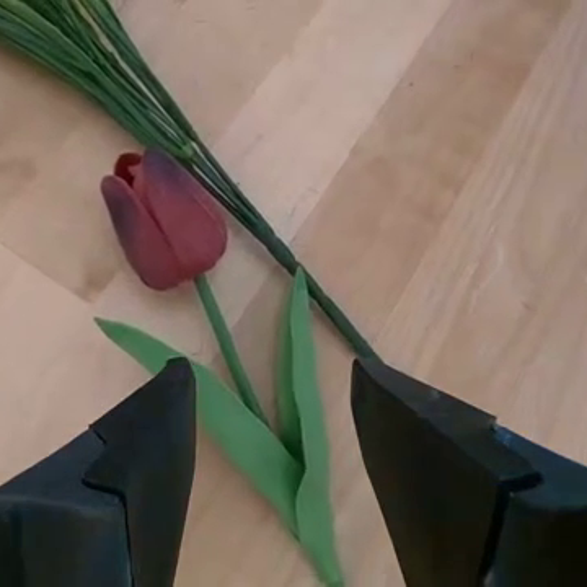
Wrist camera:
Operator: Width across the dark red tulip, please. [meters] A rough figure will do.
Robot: approx. 0.03 meters
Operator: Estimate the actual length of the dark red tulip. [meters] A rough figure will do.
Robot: approx. 0.05 meters
